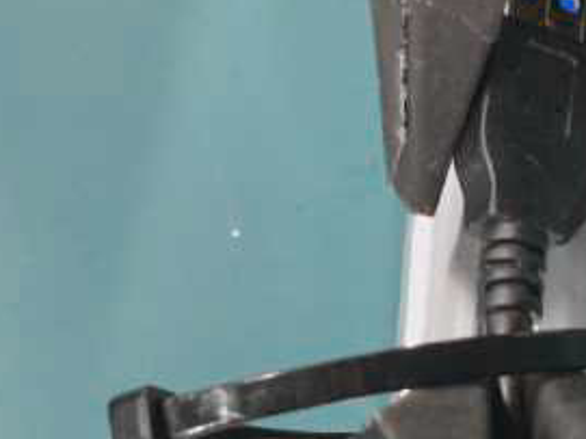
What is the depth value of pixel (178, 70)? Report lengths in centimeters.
24.6 cm

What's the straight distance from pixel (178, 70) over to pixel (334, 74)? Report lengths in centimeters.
2.7 cm

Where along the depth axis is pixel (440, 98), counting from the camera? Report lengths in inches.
6.6 in

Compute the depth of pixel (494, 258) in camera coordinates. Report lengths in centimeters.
15.9 cm

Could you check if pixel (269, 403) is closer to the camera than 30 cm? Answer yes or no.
yes

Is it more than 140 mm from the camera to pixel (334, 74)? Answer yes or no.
yes

